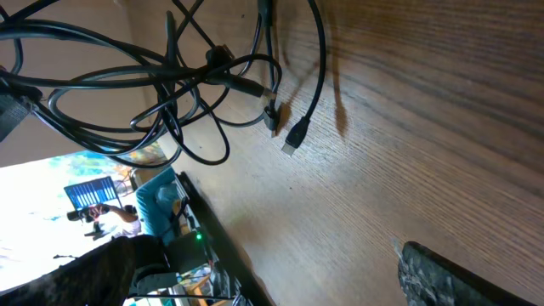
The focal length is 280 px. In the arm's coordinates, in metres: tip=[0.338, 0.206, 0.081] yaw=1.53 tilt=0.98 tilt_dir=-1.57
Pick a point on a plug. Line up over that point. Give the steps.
Plug: pixel (297, 133)
Where the gripper would land: (419, 177)
Gap right in the picture ≈ -0.097 m
Gap up in the picture ≈ -0.009 m (as if seen from straight overhead; perspective puts the point's pixel above the landing spot)
Picture right, in the arm's axes = (cos(yaw), sin(yaw)) = (cos(1.53), sin(1.53)) = (0.041, 0.999)
Picture up, in the arm's axes = (-sin(yaw), cos(yaw)) = (-0.999, 0.041)
Move = gap right · picture right + gap up · picture up = -0.097 · (0.041, 0.999) + (-0.009) · (-0.999, 0.041) = (0.005, -0.097) m
Target = tip + move = (0.338, 0.206) + (0.005, -0.097) = (0.343, 0.109) m
Length of the move = √(0.005² + (-0.097)²) = 0.097 m
Lined up before moving (within 0.02 m)? 0.097 ≥ 0.02, so no
